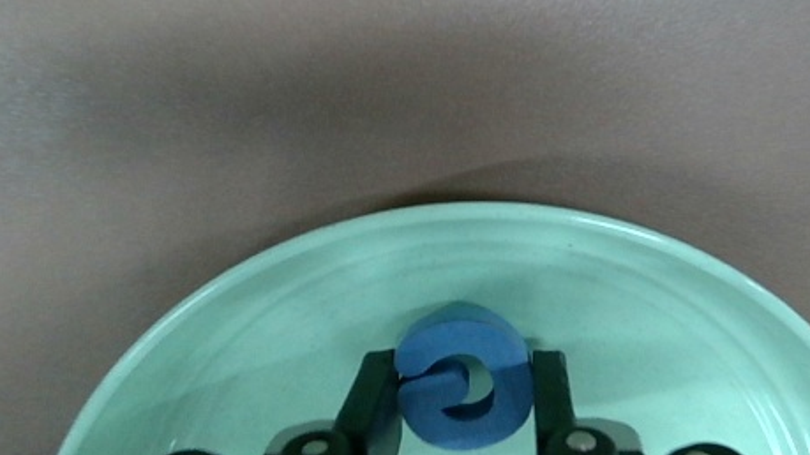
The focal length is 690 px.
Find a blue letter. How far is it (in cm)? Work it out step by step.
Location: (456, 381)
Opposite edges: (458, 304), (470, 448)
Size in pixels = √((470 − 458)² + (448 − 304)²) = 144 px
Physical size ≈ 3.1 cm
Distance = focal length × physical size ÷ size in pixels = 690 × 3.1 ÷ 144 = 14.9 cm
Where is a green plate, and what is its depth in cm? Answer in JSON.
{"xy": [717, 323], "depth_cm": 16.0}
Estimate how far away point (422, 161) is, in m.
0.160
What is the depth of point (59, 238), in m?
0.161
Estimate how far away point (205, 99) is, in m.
0.156
